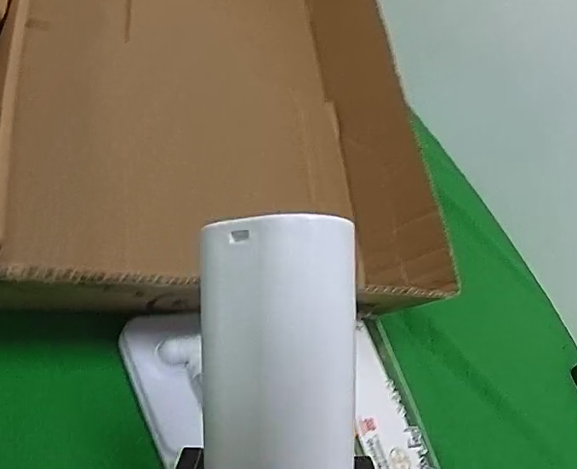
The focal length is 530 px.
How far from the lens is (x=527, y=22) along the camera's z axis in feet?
2.355

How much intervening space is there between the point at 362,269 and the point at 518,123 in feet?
1.604

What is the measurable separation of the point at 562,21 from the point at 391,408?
69.3 centimetres

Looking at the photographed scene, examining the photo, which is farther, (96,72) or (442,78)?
(442,78)

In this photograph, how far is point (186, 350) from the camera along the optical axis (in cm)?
23.8

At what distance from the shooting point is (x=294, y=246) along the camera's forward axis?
0.100m

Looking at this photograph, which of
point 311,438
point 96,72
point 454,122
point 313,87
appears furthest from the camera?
point 454,122

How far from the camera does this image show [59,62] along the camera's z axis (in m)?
0.268

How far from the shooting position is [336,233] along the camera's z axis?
0.103 meters

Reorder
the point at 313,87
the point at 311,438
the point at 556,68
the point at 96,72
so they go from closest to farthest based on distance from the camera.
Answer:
1. the point at 311,438
2. the point at 96,72
3. the point at 313,87
4. the point at 556,68

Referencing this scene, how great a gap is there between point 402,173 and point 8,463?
308 mm

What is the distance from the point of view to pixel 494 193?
742mm

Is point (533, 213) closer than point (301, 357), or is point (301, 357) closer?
point (301, 357)

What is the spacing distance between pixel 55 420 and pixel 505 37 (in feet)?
2.665

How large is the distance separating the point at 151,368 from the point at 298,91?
0.822ft

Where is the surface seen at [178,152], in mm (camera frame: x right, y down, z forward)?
(-63, -49, 299)

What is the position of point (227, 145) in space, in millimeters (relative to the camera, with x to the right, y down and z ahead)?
(-38, -56, 326)

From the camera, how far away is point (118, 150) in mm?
272

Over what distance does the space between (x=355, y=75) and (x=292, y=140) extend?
9.8cm

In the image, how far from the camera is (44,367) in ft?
0.657

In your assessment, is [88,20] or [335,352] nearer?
[335,352]

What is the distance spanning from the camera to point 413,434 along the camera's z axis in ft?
0.820

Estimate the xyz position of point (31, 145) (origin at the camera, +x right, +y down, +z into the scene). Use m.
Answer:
(-0.127, -0.048, 0.237)
